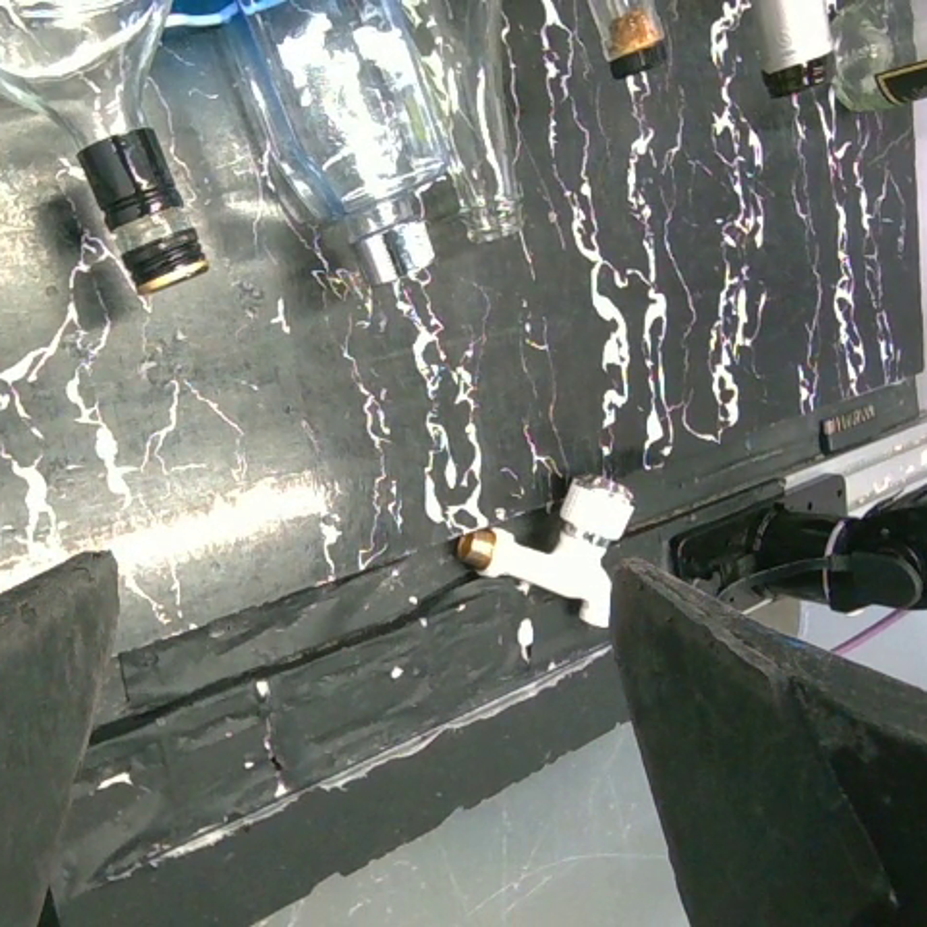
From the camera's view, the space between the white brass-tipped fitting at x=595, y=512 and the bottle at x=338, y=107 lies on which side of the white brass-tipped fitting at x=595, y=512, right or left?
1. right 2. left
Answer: 2
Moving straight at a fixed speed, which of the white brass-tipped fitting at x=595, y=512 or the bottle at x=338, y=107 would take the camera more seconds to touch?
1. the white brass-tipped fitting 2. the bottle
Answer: 1
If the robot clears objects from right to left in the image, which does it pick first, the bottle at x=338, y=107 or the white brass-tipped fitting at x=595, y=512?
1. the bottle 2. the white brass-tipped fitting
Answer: 2
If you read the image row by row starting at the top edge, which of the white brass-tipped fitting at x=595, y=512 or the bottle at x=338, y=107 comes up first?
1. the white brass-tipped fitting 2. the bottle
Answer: 2
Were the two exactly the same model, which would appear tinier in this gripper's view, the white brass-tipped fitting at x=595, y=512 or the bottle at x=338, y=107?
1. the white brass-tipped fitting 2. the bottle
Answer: 1
